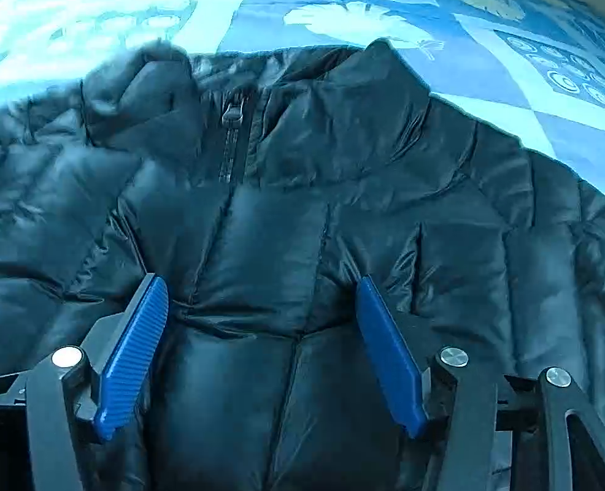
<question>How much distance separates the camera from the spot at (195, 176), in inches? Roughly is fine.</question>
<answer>approximately 6 in</answer>
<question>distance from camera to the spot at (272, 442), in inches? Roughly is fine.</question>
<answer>approximately 4 in</answer>
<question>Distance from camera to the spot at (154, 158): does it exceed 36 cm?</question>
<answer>no</answer>
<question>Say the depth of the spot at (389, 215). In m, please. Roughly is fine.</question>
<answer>approximately 0.15 m</answer>
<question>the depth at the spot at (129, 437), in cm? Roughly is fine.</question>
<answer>approximately 9 cm</answer>
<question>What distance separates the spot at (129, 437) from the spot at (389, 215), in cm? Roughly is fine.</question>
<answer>approximately 12 cm</answer>
